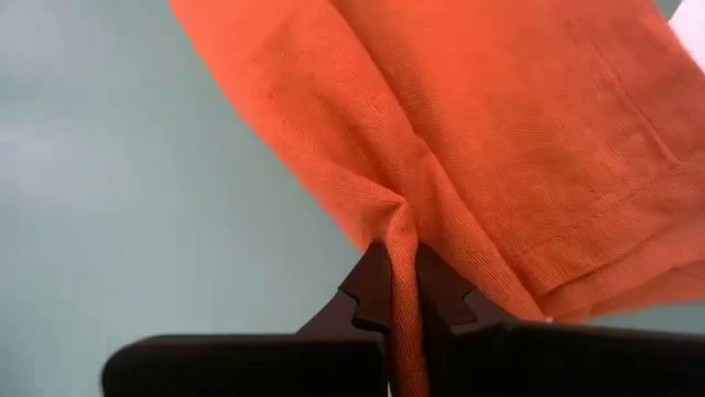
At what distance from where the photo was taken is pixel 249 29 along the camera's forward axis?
0.135 m

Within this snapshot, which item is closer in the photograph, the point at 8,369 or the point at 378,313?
the point at 378,313

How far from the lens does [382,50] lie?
0.423ft

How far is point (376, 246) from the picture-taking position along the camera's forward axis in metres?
0.102

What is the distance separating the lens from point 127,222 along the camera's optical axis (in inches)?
6.84

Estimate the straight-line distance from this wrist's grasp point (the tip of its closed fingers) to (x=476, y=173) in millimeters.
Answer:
43

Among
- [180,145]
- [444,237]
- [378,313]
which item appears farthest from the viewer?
[180,145]

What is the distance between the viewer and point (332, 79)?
0.403 ft

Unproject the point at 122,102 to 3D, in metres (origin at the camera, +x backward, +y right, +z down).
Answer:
(-0.179, -0.118, -0.050)

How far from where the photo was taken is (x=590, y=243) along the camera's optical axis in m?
0.114

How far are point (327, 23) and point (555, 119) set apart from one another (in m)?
0.085

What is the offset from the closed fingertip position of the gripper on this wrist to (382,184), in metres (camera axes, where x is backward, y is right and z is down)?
(-0.010, -0.001, -0.024)

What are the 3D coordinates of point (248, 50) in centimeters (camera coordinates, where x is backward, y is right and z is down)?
(-13.4, -4.0, -5.7)

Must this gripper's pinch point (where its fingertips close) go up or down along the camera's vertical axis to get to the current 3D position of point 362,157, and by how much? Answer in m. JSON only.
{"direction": "up", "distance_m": 0.033}

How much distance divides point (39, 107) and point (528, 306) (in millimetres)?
269

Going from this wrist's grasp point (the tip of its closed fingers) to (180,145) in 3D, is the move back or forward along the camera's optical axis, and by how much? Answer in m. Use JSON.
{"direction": "forward", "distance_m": 0.053}

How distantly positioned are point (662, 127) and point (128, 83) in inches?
8.81

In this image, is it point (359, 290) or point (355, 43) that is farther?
point (355, 43)

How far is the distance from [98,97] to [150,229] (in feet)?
0.264

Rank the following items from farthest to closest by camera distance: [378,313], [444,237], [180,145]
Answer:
[180,145]
[444,237]
[378,313]

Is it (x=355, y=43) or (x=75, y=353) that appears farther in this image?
(x=75, y=353)

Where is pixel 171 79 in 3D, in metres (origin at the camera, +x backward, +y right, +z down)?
(-0.167, -0.087, -0.057)

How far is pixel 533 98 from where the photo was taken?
0.119 metres

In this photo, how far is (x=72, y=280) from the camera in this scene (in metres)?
0.187

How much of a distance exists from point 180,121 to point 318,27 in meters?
0.081

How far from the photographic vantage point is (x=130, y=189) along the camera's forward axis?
0.570ft

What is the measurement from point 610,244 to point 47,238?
0.266 meters
